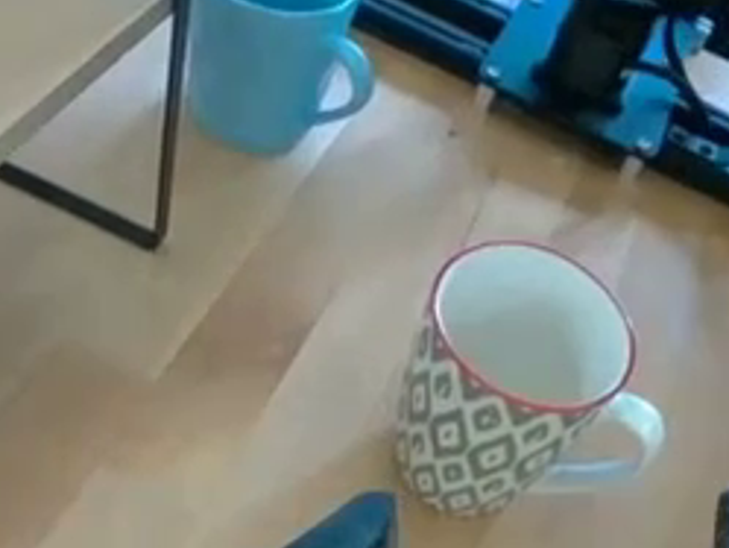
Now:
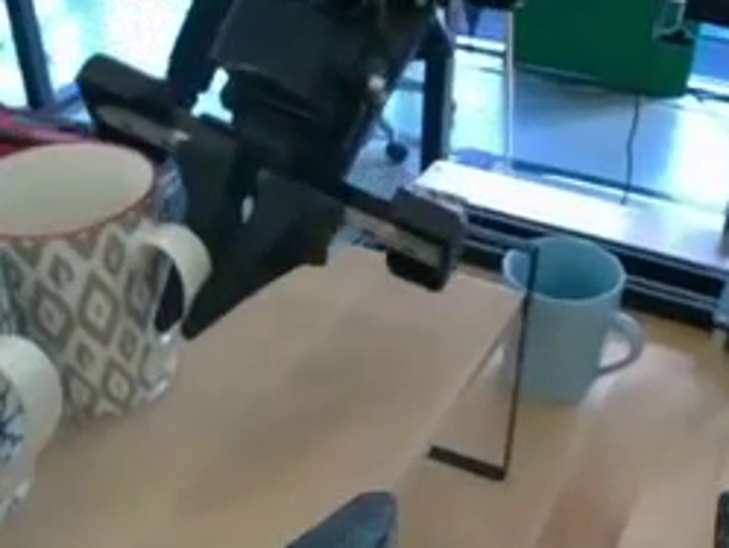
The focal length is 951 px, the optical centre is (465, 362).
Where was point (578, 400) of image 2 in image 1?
[282, 151]
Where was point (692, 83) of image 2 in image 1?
out of view
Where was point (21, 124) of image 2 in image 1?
out of view
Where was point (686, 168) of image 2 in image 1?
out of view
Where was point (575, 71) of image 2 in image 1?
out of view
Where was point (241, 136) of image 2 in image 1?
out of view
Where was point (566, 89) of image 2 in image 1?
out of view
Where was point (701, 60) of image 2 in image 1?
out of view
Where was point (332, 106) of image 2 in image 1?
out of view
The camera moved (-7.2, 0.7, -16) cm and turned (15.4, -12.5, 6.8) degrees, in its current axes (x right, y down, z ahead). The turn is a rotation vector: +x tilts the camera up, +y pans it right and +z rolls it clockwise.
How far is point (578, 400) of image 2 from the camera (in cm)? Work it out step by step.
Match in image 1: (282, 151)
Lens distortion: small
Without the rotation = (282, 151) rotated by (-15.4, 12.5, -6.8) degrees = (486, 422)
Disparity in x = 486 - 578 = -92 px
Pixels from centre = 486 - 465 = 21 px
Depth = (focal length × move right - pixels from centre × move ahead) / disparity = (951 × (-7.2) - 21 × (-16)) / (-92) = (-6847.2 - (-336)) / (-92) = -6511.2 / (-92) = 70.8 cm
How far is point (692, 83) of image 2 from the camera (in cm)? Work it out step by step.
Match in image 1: out of view, so can't triangulate
Depth by eye ≈ 357.9 cm
